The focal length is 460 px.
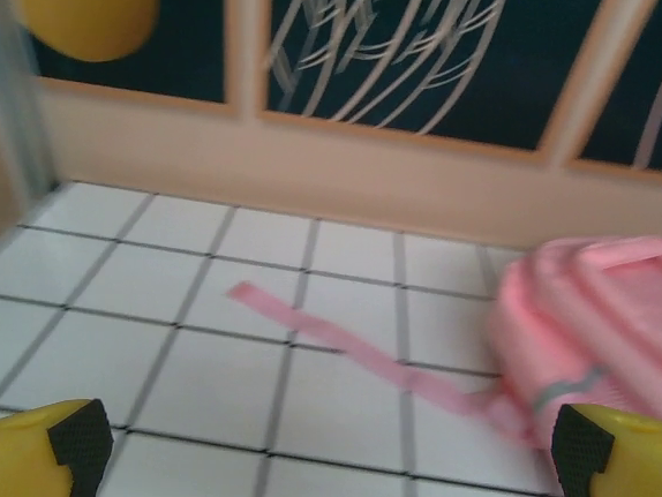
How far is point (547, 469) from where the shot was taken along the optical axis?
32.6 cm

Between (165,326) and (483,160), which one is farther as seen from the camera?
(483,160)

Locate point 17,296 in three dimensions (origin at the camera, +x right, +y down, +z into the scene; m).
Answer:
(-0.276, 0.043, 0.393)

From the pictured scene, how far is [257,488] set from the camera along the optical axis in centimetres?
29.1

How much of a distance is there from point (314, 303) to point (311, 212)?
0.16 meters

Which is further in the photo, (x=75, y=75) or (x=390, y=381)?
(x=75, y=75)

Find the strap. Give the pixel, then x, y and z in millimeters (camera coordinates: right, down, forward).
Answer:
[338,343], at (6, 83, 397)

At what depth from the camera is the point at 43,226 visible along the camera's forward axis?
0.47m

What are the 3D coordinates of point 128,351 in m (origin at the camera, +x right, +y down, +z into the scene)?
(-0.164, 0.083, 0.363)

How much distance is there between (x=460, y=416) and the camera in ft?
1.16

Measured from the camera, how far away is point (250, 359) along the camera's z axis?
0.37 meters

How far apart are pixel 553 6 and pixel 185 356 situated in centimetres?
45.5

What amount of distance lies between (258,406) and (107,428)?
25.9 cm

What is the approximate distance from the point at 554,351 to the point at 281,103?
361 mm

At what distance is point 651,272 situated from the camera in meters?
0.35

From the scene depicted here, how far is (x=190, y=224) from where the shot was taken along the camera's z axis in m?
0.51

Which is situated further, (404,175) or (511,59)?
(404,175)

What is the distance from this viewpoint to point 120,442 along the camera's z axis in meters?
0.30
